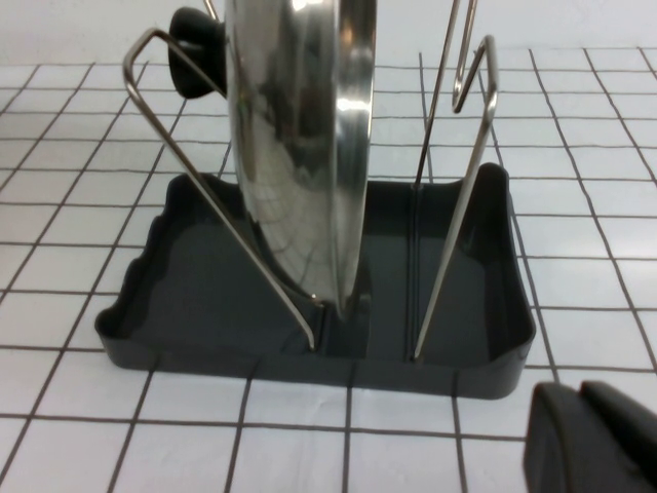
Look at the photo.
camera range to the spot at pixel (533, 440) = 11.5cm
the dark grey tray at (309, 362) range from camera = 29.4cm
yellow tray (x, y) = not in the image
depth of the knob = 24.7cm
